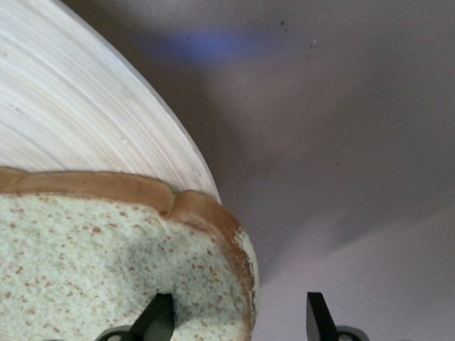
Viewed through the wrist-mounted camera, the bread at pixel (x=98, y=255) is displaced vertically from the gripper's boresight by 4cm up.
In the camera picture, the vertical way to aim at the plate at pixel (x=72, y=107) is up.
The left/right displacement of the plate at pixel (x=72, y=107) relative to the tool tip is 6cm to the left.
